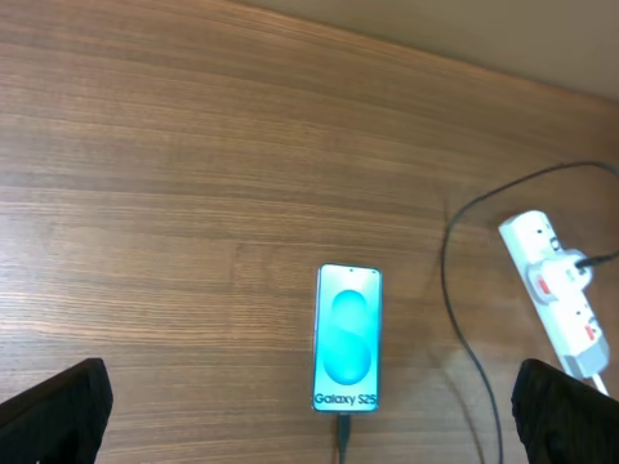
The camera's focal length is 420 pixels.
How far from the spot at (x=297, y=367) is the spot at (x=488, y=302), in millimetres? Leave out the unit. 244
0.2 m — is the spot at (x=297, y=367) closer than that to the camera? no
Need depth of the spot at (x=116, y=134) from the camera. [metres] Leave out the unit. 0.417
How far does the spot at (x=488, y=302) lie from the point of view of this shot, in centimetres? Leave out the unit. 49.2
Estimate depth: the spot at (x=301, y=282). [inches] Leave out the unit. 17.1
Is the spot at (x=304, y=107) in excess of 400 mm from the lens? yes
